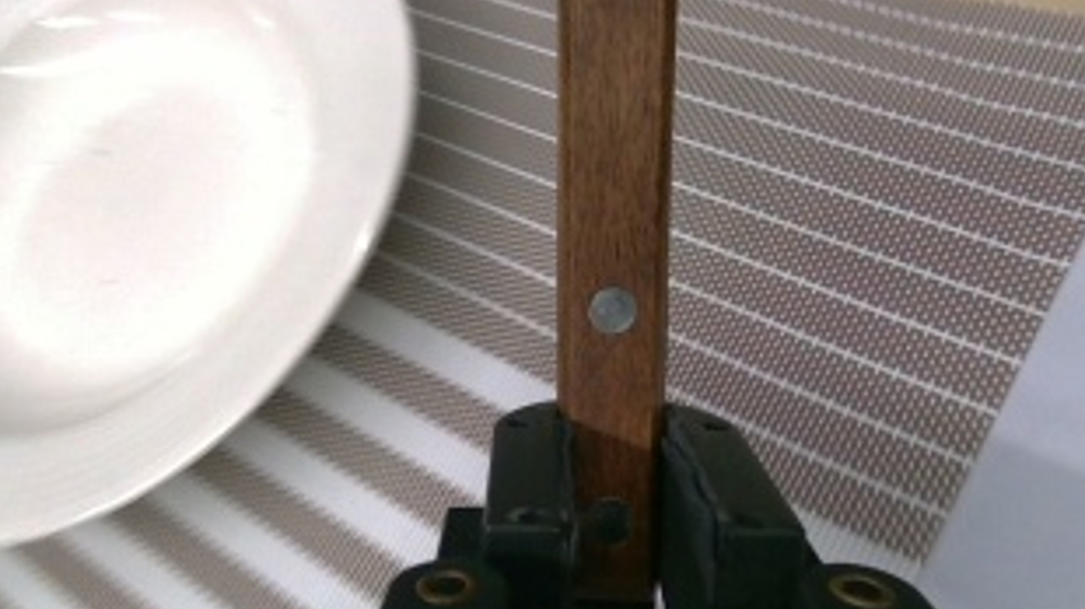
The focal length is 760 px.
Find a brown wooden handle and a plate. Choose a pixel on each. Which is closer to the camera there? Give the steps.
Brown wooden handle: at (593, 120), depth ≈ 8.4 cm
Plate: at (99, 162), depth ≈ 24.7 cm
Depths: 8.4 < 24.7
Closer to the camera: brown wooden handle
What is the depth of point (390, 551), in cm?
18.9
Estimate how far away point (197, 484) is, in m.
0.208
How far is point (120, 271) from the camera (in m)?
0.230
